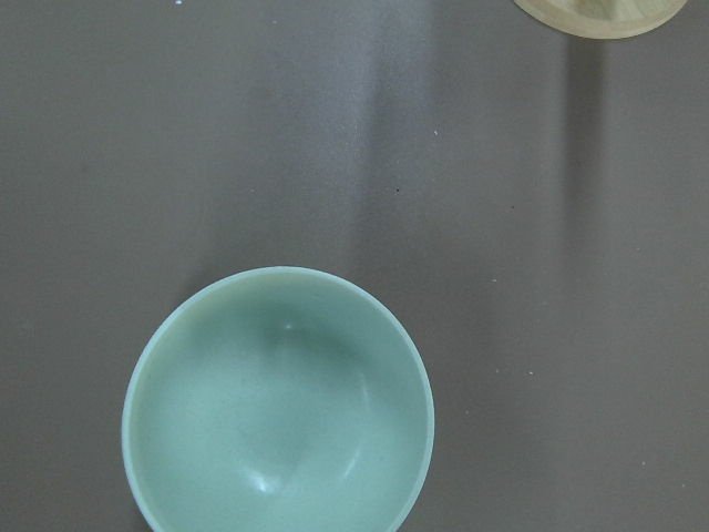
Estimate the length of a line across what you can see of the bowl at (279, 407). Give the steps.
Real size ≈ 13.3 cm
Edge pixels: (125, 399), (431, 399)
Size in the image = 431 - 125 = 306 px
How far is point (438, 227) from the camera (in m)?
0.30
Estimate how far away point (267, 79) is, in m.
0.32
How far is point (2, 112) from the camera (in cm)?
30.2
